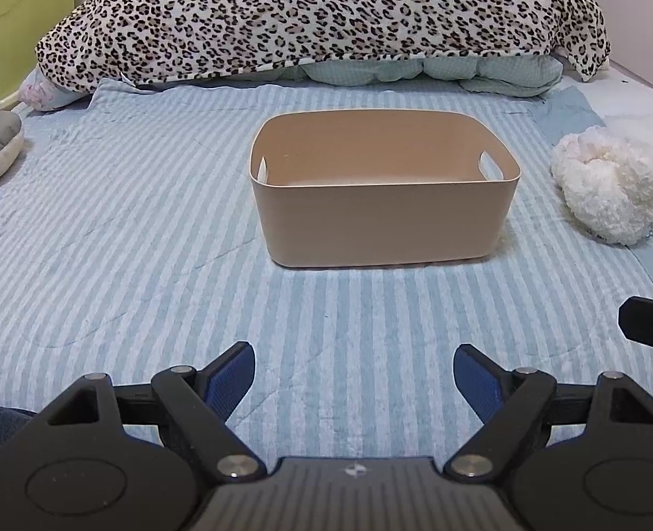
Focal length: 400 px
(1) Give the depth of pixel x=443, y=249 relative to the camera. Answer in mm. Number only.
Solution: 436
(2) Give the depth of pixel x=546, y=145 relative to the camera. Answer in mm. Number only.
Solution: 707
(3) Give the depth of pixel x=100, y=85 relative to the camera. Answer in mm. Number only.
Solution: 847
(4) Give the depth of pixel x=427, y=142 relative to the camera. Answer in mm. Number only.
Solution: 545
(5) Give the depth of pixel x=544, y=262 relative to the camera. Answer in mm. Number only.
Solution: 453
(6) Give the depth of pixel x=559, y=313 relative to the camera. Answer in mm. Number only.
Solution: 395
